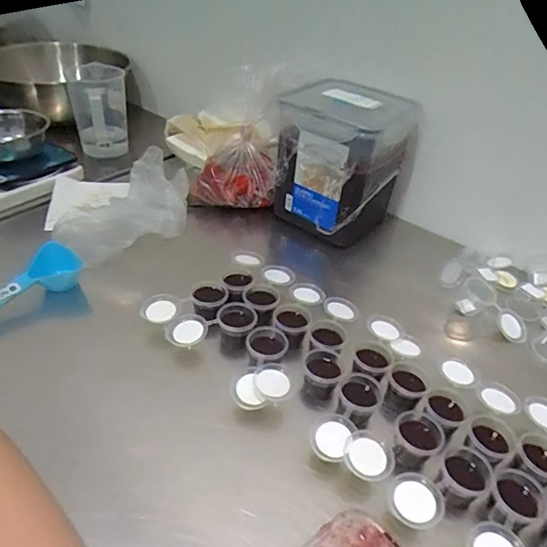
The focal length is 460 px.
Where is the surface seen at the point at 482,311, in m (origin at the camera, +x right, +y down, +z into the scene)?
(0.238, 0.043, 0.523)

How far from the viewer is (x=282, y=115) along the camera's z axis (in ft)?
1.889

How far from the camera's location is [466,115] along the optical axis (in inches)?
23.94

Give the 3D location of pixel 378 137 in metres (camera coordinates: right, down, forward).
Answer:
(0.117, -0.151, 0.510)

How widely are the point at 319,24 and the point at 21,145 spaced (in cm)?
46.7

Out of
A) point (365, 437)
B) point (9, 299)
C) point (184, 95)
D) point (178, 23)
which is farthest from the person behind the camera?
point (184, 95)

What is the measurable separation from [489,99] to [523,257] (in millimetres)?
257

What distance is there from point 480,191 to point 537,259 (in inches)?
5.97

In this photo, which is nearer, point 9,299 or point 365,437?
point 365,437

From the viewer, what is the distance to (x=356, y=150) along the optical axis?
0.522m

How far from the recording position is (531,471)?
0.367 meters

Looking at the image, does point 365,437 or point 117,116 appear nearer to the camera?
point 365,437

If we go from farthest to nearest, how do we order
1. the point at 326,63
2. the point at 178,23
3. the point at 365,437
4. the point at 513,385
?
the point at 326,63 > the point at 178,23 > the point at 513,385 > the point at 365,437

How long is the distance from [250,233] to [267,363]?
288 millimetres

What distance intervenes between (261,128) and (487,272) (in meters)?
0.359

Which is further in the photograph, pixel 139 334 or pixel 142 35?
pixel 142 35

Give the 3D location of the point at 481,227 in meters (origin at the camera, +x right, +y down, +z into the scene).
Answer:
(0.317, -0.071, 0.699)

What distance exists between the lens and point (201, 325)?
452 mm

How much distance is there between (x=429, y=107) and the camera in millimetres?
601

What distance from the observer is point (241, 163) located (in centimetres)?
66.1

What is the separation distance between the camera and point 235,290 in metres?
0.493

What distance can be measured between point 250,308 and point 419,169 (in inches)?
13.28

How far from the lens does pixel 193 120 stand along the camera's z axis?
2.435 feet
